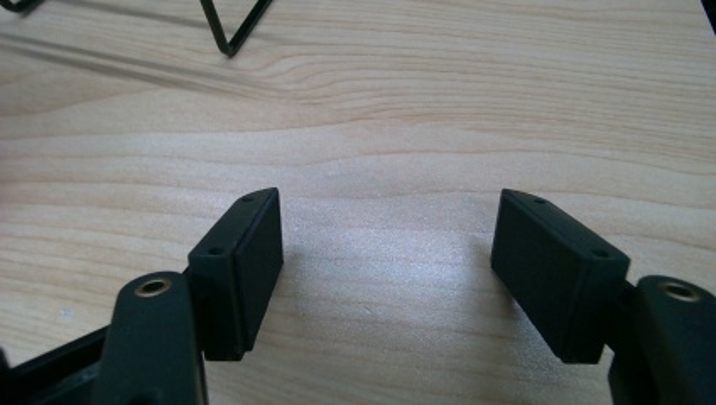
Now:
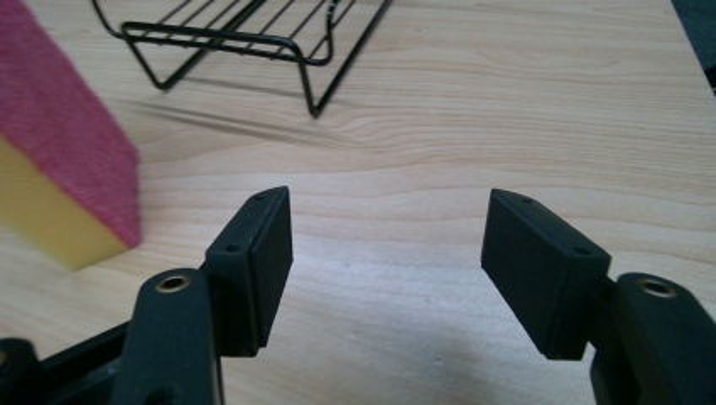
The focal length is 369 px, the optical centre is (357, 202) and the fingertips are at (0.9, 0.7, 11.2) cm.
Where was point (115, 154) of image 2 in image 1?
out of view
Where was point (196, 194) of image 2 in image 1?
[58, 163]
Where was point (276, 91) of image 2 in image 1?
[179, 21]
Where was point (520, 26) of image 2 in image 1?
out of view
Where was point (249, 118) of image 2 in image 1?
[140, 57]
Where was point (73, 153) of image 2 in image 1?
out of view
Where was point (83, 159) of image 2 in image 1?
out of view
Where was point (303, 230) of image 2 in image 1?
[204, 211]
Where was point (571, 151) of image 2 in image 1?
[552, 105]
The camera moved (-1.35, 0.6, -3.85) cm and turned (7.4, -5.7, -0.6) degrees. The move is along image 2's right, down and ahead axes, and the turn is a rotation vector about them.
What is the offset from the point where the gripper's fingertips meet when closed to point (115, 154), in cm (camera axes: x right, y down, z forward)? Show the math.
Same point in image 1: out of view, so can't triangulate
Depth ≈ 16.9 cm
Right of the camera = (x − centre x) × depth ÷ focal length = (115 − 357) × 16.9 ÷ 369 = -11.1 cm
Down from the camera = (y − centre y) × depth ÷ focal length = (154 − 202) × 16.9 ÷ 369 = -2.2 cm
Offset = (right, down, depth) − fingertips = (-11.1, -2.2, 16.9) − (0.9, 0.7, 11.2) = (-12.0, -2.9, 5.7) cm
Would the fingertips close on that exact spot? no
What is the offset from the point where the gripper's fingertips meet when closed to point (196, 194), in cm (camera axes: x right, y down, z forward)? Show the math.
Same point in image 1: (58, 163)
Lens distortion: small
With the camera's turn undone = (58, 163) rotated by (-7.4, 5.7, 0.6) degrees = (116, 209)
Disparity in x = 116 − 196 = -80 px
Pixels from centre = 116 − 357 = -241 px
Depth = (focal length × move right − pixels from centre × move ahead) ÷ disparity = (369 × (-1.35) − (-241) × (-3.85)) ÷ (-80) = (-498.15 − 927.85) ÷ (-80) = -1426 ÷ (-80) = 17.8 cm
Right of the camera = (x − centre x) × depth ÷ focal length = (196 − 357) × 17.8 ÷ 369 = -7.8 cm
Down from the camera = (y − centre y) × depth ÷ focal length = (194 − 202) × 17.8 ÷ 369 = -0.4 cm
Offset = (right, down, depth) − fingertips = (-7.8, -0.4, 17.8) − (0.9, 0.7, 11.2) = (-8.7, -1.1, 6.6) cm
Would the fingertips close on that exact spot? no
